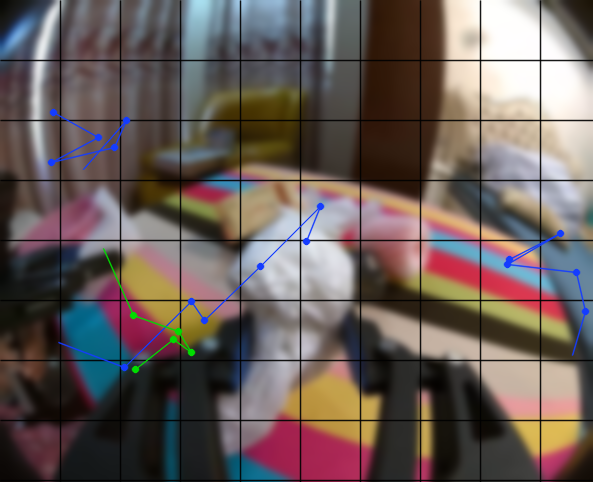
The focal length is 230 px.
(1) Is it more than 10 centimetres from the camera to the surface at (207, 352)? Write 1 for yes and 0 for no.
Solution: 0
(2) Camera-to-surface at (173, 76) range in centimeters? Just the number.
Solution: 113.1
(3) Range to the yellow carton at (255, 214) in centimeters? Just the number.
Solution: 25.7
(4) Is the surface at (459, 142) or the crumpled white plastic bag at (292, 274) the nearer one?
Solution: crumpled white plastic bag at (292, 274)
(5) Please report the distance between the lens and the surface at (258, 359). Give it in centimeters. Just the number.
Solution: 8.8
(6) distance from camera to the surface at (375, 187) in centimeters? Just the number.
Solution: 74.9
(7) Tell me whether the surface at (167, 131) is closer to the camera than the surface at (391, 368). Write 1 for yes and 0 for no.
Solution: 0
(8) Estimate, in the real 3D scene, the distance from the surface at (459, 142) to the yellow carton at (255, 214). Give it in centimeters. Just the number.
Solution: 195.6
